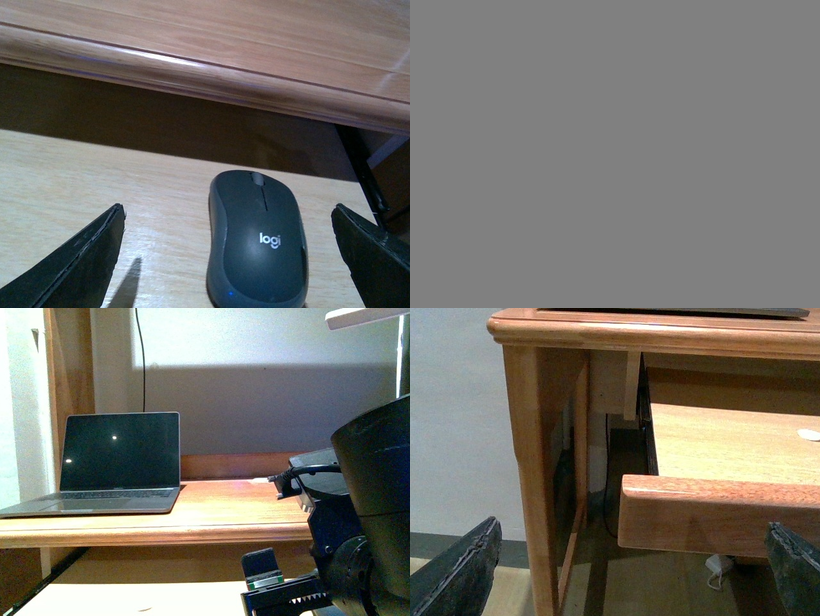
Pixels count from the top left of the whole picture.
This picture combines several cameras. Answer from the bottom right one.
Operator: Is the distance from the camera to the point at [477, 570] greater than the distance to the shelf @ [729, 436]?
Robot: no
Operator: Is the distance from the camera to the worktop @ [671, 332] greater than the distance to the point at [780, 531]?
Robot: yes
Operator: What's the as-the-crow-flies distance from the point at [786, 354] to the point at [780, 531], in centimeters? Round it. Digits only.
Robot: 29
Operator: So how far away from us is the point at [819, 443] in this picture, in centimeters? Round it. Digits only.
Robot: 30
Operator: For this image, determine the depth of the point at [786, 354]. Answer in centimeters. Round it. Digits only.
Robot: 33
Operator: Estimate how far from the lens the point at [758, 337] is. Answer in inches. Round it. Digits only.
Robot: 13
